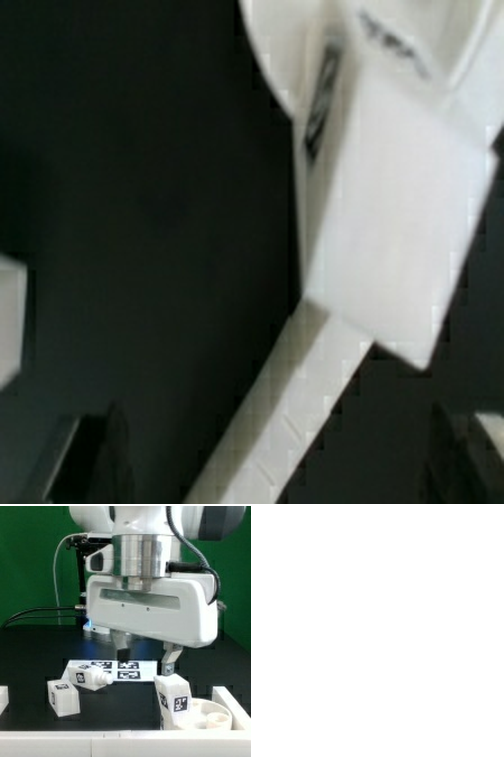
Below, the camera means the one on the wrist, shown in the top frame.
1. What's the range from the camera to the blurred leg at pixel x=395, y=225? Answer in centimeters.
Around 8.6 cm.
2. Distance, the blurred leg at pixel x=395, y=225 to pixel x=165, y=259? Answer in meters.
Around 0.127 m, point to point.
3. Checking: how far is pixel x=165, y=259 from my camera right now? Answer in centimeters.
It's about 18.4 cm away.
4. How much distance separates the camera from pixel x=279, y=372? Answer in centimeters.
Maybe 17.7 cm.
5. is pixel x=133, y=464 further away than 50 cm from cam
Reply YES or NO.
NO
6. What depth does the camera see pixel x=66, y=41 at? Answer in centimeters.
16.3 cm from the camera.
